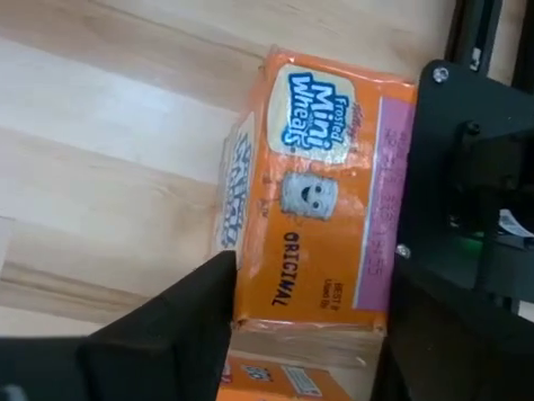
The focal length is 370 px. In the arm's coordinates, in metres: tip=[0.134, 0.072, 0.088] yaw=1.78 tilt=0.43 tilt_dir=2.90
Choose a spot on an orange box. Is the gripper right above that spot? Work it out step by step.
Orange box: pixel (319, 140)
Going straight down, the gripper lands at: (307, 266)
Error right in the image ≈ -0.004 m
Error up in the image ≈ 0.033 m
Image right, in the arm's axes = (cos(yaw), sin(yaw)) = (cos(1.78), sin(1.78)) = (-0.208, 0.978)
Image up, in the arm's axes = (-sin(yaw), cos(yaw)) = (-0.978, -0.208)
Move = error right × image right + error up × image up = -0.004 × (-0.208, 0.978) + 0.033 × (-0.978, -0.208) = (-0.031, -0.011) m
Goal = tip + move = (0.134, 0.072) + (-0.031, -0.011) = (0.103, 0.061) m
Distance to move = √((-0.031)² + (-0.011)²) = 0.033 m
Lined up (within 0.02 m)? 0.033 ≥ 0.02, so no
